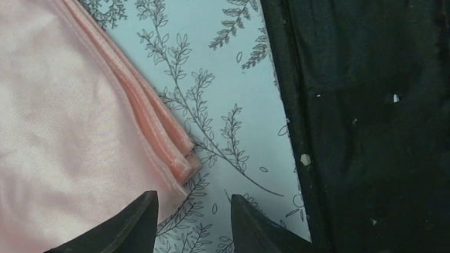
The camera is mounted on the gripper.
the cloth at (65, 134) lateral side	Left
end effector to the cloth at (65, 134) axial	0.044m
